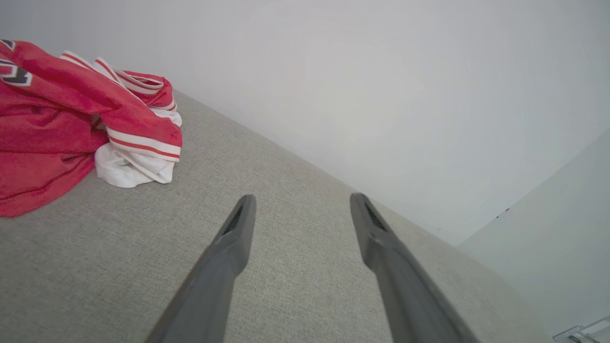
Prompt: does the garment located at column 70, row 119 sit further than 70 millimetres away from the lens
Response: Yes.

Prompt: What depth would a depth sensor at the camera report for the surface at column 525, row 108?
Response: I'd estimate 547 millimetres.

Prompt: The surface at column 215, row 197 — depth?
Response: I'd estimate 262 millimetres.

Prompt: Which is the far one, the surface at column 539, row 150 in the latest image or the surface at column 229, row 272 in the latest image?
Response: Looks like the surface at column 539, row 150 in the latest image.

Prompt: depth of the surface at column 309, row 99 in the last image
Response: Approximately 551 millimetres.

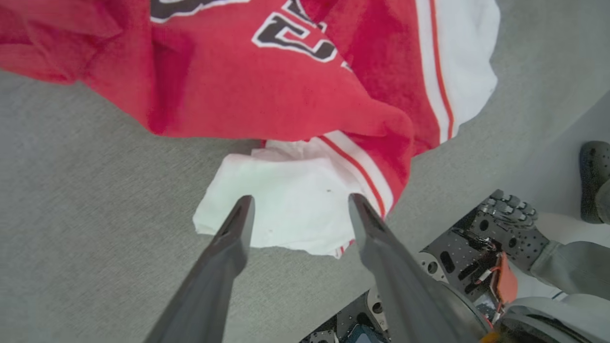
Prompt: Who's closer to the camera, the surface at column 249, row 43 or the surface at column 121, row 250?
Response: The surface at column 249, row 43 sits closer.

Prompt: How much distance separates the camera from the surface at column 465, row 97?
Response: Estimated at 171 millimetres.

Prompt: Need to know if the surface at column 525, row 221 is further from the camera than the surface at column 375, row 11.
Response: Yes.

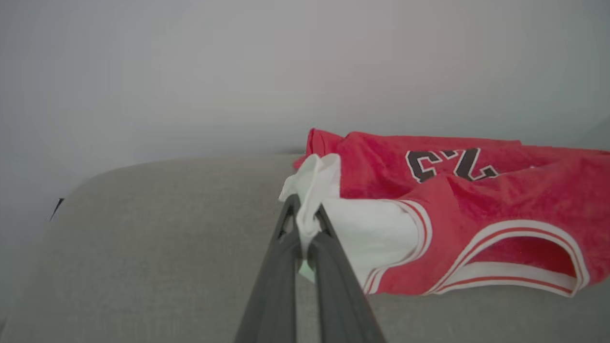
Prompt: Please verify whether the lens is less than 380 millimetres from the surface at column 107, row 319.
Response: Yes.

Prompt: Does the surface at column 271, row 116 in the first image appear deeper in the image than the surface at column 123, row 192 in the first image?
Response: Yes.

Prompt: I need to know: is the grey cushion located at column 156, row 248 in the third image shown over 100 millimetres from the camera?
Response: Yes.

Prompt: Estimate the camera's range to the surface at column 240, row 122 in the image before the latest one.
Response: About 126 millimetres.

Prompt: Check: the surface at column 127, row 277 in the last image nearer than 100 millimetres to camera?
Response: No.

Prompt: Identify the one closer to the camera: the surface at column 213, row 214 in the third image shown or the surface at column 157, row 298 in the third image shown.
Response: The surface at column 157, row 298 in the third image shown.

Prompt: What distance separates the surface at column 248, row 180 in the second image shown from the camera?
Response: The surface at column 248, row 180 in the second image shown sits about 140 millimetres away.

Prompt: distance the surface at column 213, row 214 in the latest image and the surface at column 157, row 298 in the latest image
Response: Approximately 100 millimetres.

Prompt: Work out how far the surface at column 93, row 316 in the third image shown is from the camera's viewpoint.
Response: Roughly 234 millimetres from the viewpoint.

